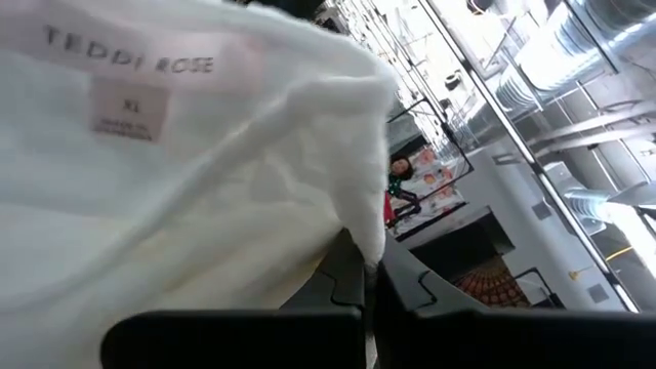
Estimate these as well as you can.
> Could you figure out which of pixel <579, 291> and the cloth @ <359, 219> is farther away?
pixel <579, 291>
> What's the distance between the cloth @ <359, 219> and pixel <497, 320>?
0.2 feet
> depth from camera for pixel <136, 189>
0.5 feet
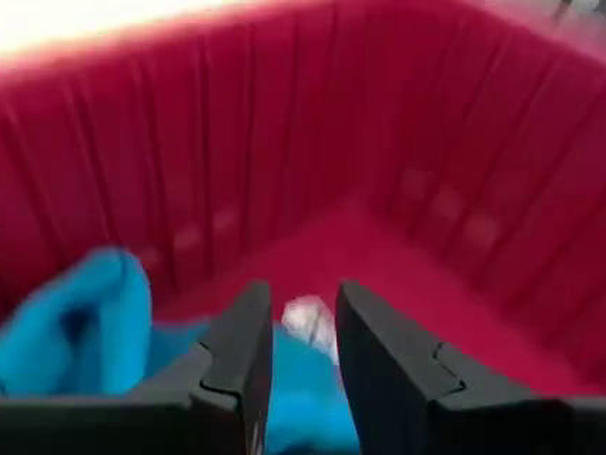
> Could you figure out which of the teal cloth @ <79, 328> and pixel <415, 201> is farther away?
pixel <415, 201>
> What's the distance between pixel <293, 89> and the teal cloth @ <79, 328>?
0.6 feet
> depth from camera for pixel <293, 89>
1.0 feet
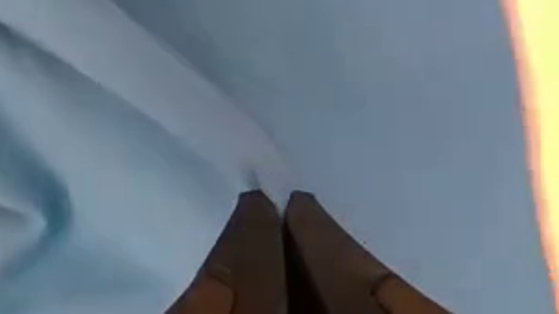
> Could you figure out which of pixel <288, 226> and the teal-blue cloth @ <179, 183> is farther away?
the teal-blue cloth @ <179, 183>
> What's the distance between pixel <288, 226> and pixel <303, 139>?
0.3 feet
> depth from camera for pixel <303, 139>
0.6 feet
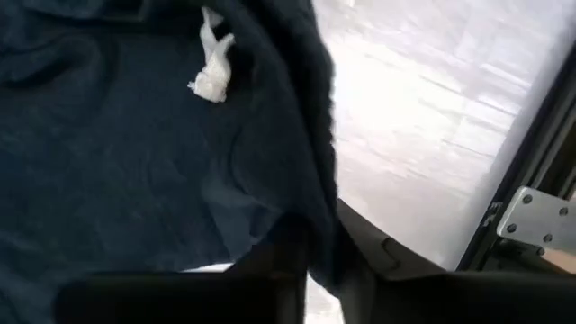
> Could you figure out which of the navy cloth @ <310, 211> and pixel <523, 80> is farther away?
pixel <523, 80>
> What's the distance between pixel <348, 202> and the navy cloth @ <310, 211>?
0.5 feet
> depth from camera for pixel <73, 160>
0.6 feet
